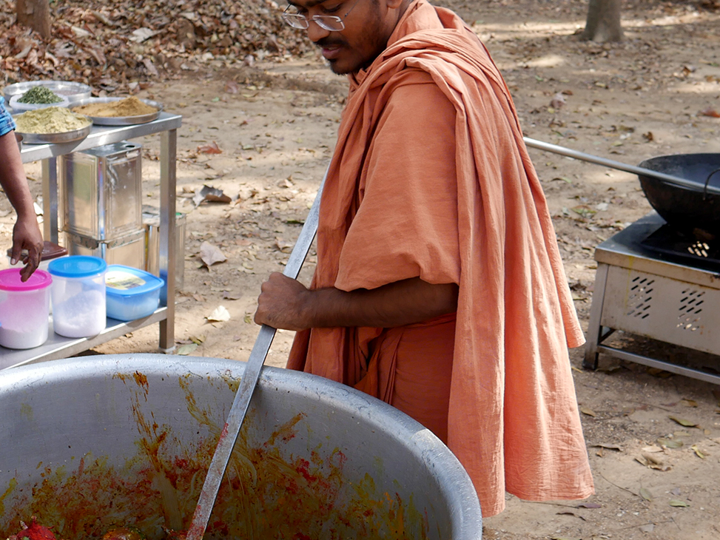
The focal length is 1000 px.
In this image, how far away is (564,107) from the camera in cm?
902

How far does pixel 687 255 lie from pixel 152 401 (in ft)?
9.86

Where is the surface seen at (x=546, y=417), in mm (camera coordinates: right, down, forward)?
(350, 281, 1962)

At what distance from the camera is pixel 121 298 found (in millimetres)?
4280

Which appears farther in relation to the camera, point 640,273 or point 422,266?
point 640,273

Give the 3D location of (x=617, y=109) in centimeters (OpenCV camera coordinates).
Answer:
(218, -137, 903)

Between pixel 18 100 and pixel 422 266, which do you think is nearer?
pixel 422 266

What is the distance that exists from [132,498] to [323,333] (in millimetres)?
531

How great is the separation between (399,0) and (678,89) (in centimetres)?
847

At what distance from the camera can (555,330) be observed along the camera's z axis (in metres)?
1.96

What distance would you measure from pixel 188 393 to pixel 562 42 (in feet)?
34.0

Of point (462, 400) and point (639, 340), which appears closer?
point (462, 400)

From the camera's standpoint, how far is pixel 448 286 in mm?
1763

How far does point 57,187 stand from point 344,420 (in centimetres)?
312

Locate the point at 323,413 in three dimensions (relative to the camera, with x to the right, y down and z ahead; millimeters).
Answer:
(-69, 264, 1846)

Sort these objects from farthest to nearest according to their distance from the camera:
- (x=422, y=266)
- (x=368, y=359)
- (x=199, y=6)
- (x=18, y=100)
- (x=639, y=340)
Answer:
(x=199, y=6) > (x=639, y=340) > (x=18, y=100) > (x=368, y=359) > (x=422, y=266)

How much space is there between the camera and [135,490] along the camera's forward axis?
202cm

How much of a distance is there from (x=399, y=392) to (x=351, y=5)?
73cm

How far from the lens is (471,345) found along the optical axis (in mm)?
1778

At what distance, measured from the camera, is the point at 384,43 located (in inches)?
73.5

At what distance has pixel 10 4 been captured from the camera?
10190mm

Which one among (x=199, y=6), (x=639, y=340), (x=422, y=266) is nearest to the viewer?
(x=422, y=266)

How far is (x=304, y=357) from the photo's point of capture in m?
2.15
